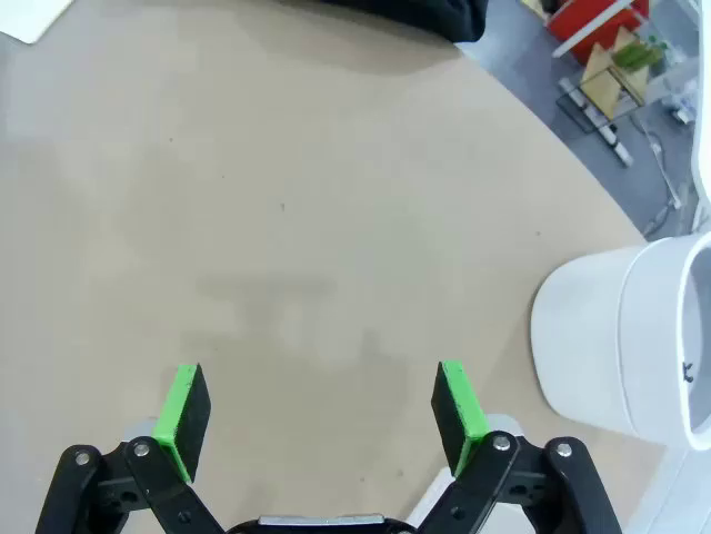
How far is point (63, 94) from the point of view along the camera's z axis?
216mm

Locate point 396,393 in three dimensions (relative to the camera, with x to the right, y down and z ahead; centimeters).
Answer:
(2.6, 7.6, 25.6)

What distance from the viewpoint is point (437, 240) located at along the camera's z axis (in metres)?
0.273

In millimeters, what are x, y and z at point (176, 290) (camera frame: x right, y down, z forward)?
(-109, 8, 229)

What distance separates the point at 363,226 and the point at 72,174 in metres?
0.202

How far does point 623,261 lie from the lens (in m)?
0.221

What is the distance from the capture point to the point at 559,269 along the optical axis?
287 mm

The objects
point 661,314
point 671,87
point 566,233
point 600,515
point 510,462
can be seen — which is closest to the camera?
point 600,515

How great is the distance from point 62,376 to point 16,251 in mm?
90

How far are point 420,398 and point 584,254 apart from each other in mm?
189

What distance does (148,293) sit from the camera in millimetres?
225

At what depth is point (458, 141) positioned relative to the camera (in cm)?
28.6

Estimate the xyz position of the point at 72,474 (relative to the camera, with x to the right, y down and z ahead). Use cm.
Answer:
(-6.9, 4.8, 7.3)

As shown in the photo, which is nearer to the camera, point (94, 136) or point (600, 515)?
point (600, 515)

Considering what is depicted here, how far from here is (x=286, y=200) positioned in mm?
250

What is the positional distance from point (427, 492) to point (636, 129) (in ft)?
6.852

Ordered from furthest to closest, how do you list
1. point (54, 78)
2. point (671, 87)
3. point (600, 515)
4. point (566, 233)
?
point (671, 87), point (566, 233), point (54, 78), point (600, 515)

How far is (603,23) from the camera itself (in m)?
1.229

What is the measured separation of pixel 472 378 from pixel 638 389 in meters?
0.117

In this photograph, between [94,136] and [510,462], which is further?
[94,136]

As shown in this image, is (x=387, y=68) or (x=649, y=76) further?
(x=649, y=76)

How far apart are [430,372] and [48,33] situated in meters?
0.400

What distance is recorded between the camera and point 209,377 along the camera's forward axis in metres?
0.230
